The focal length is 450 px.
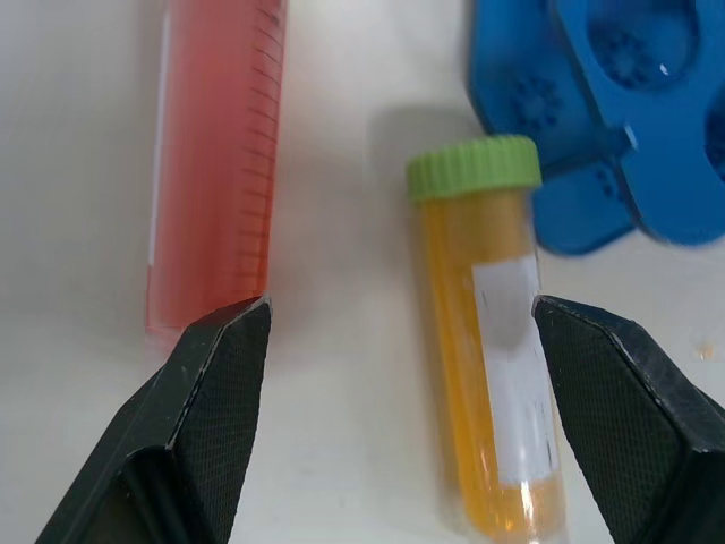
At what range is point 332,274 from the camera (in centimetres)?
12.7

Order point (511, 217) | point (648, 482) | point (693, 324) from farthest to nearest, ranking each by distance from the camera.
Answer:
point (693, 324) > point (511, 217) > point (648, 482)

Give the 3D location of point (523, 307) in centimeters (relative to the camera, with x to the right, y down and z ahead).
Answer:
(4.2, 0.9, 11.7)

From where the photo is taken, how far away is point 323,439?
0.127 meters

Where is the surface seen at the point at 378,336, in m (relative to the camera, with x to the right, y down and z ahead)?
(0.004, 0.018, 0.130)

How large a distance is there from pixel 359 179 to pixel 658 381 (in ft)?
0.292

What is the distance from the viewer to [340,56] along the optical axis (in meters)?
0.129

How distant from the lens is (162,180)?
0.109 m

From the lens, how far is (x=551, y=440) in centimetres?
12.2

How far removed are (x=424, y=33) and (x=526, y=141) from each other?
5.0cm

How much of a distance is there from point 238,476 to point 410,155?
0.097 meters

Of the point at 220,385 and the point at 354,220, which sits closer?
the point at 220,385

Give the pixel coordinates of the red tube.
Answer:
(216,159)

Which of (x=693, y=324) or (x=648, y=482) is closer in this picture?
(x=648, y=482)

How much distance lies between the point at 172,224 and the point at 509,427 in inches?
3.94

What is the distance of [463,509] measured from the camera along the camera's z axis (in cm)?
13.5

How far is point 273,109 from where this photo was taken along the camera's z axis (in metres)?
0.113

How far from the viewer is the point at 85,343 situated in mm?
112
